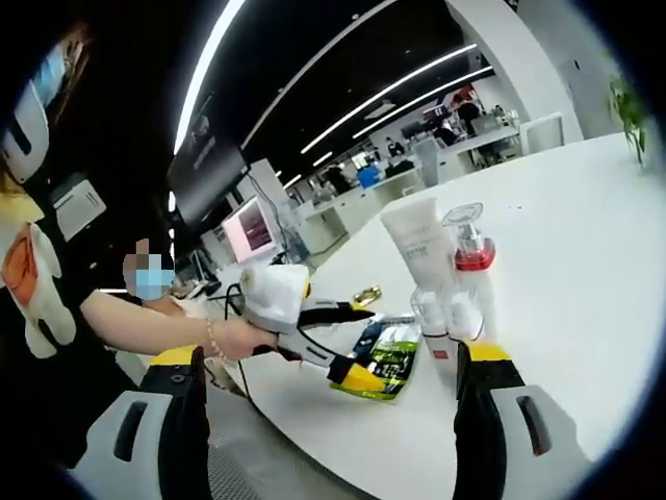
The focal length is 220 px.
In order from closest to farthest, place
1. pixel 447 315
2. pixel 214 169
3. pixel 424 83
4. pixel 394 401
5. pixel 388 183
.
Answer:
pixel 447 315 → pixel 394 401 → pixel 214 169 → pixel 388 183 → pixel 424 83

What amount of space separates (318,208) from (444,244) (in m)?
3.719

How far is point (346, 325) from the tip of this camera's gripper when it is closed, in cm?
30.5

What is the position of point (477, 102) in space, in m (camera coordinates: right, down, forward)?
(3.469, -3.495, 3.423)

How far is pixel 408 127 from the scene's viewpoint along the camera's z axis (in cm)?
448.2

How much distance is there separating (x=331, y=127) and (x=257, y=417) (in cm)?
541.9

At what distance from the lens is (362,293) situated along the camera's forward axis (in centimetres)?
49.9

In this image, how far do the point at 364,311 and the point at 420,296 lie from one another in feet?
0.527

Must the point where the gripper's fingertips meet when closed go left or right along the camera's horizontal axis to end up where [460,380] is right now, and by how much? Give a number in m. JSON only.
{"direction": "right", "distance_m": 0.054}

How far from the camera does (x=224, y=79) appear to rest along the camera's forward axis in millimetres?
1827

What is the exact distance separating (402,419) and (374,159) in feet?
18.291

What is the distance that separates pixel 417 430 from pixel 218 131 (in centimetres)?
90.7

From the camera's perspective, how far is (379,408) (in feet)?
0.692

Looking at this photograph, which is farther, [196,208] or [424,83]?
[424,83]

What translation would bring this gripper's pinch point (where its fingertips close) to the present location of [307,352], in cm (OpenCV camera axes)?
(-3.7, 6.2, 10.8)

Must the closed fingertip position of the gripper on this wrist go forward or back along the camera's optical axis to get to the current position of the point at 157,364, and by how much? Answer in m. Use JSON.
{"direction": "back", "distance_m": 0.060}

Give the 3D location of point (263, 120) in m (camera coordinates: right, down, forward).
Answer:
(-1.119, -2.221, 3.161)

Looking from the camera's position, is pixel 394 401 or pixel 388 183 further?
pixel 388 183

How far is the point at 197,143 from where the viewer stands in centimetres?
69.4

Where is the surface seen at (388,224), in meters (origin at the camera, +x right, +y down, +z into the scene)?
(0.059, -0.027, 0.214)

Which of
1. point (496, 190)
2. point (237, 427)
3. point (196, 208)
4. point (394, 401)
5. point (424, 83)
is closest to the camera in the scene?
point (394, 401)

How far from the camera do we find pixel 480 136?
7.063 feet

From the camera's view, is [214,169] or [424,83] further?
[424,83]

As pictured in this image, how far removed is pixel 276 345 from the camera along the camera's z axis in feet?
0.806

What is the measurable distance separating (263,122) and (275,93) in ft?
2.816

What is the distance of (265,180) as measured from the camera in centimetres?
457.4

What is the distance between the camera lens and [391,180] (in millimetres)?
2696
